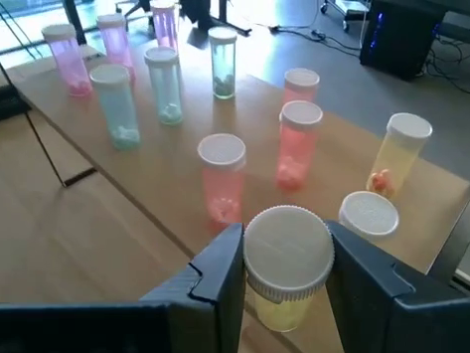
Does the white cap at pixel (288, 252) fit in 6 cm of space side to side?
yep
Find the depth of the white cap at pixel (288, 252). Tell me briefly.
Along the camera's viewing axis, the white cap at pixel (288, 252) is 8.9 cm out.
